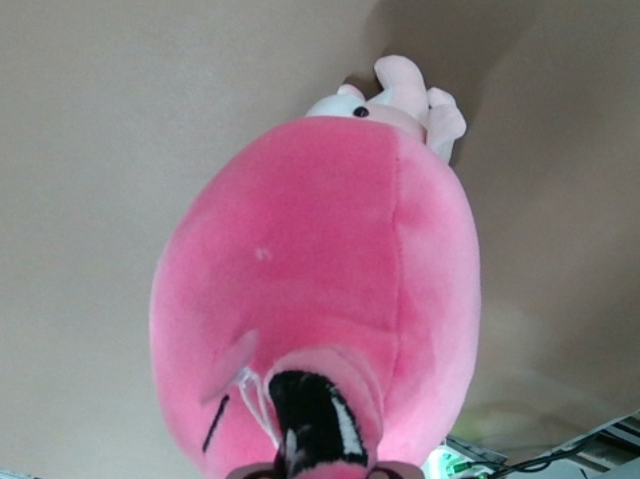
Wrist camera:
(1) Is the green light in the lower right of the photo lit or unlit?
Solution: Lit
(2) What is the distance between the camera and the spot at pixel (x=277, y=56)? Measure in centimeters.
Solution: 48.8 cm
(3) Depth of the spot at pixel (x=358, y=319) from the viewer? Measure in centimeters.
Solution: 15.0 cm
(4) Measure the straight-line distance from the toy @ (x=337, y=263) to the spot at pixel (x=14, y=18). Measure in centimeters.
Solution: 49.1 cm
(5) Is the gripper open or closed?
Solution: The state of the gripper cannot be clearly determined from this photo.
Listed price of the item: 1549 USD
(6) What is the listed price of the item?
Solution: 1549 USD
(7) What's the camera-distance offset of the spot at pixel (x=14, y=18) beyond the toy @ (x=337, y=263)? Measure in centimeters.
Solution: 34.1 cm
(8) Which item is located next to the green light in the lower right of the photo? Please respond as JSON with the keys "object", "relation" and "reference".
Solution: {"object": "black cable", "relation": "next to", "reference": "green light"}
